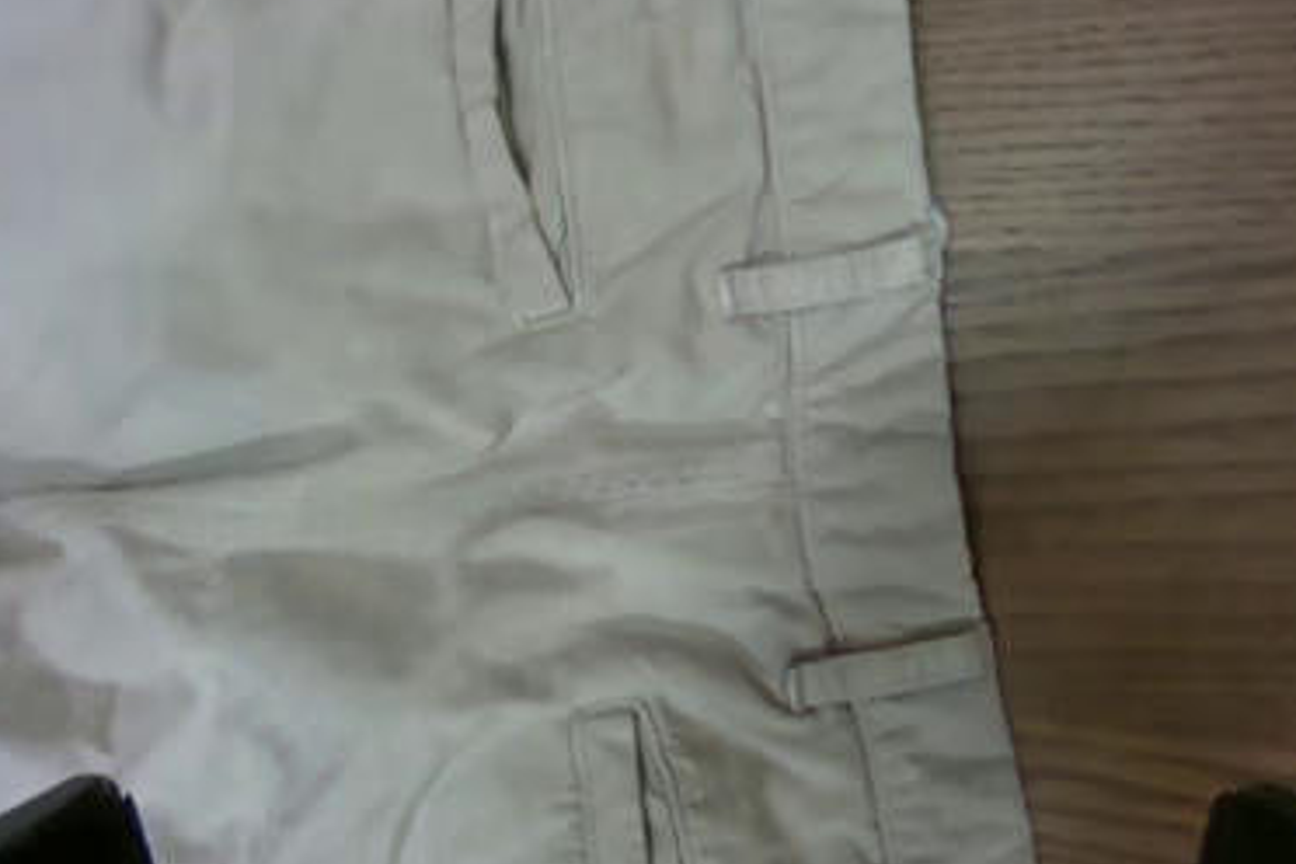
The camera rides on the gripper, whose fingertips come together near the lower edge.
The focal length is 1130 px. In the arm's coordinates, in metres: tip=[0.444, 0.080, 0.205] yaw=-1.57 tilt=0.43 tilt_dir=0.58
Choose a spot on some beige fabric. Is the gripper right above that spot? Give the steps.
Beige fabric: at (196, 437)
Going straight down, the gripper lands at: (869, 504)
Offset right in the picture ≈ -0.211 m
Offset up in the picture ≈ 0.012 m
Picture right, in the arm's axes = (cos(yaw), sin(yaw)) = (cos(-1.57), sin(-1.57)) = (0.001, -1.000)
Picture up, in the arm's axes = (-sin(yaw), cos(yaw)) = (1.000, 0.001)
Move = offset right * picture right + offset up * picture up = -0.211 * (0.001, -1.000) + 0.012 * (1.000, 0.001) = (0.012, 0.211) m
Target = tip + move = (0.444, 0.080) + (0.012, 0.211) = (0.456, 0.291) m
Distance to move = sqrt(0.012^2 + 0.211^2) = 0.211 m
Lined up (within 0.02 m)? 0.211 >= 0.02, so no
